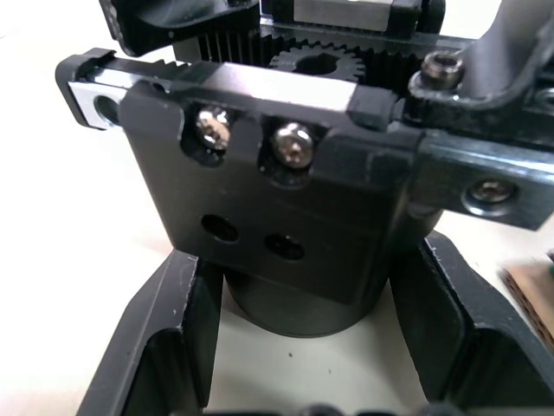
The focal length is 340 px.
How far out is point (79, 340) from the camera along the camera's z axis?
0.09 meters

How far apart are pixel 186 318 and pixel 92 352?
4.6 cm

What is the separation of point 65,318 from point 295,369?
0.211 feet

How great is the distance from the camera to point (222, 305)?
3.70 inches

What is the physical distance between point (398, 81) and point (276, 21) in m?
0.03

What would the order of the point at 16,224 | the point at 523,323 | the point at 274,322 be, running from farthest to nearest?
the point at 16,224 > the point at 274,322 > the point at 523,323

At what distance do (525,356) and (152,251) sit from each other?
0.09 m

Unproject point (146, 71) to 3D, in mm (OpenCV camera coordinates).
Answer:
(-22, -23, 57)

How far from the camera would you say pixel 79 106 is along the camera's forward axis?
6.3cm

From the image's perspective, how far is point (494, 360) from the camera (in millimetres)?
56

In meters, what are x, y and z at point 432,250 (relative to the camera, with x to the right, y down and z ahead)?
(0.031, 0.008, 0.067)

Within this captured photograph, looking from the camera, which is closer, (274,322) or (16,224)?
(274,322)

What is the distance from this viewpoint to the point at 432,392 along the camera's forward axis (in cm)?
6.5

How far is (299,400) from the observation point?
0.08 meters

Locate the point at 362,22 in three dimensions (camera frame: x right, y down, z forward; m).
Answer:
(0.016, -0.034, 0.062)

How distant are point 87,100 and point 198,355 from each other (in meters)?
0.05

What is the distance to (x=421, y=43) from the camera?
6.0 centimetres

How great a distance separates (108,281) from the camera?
0.10 m

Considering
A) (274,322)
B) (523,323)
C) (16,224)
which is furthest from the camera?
(16,224)

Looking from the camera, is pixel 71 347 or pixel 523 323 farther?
pixel 71 347

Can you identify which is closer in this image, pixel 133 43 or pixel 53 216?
pixel 133 43

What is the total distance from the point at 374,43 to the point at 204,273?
0.177 feet

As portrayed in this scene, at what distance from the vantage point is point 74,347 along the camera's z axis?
88 millimetres
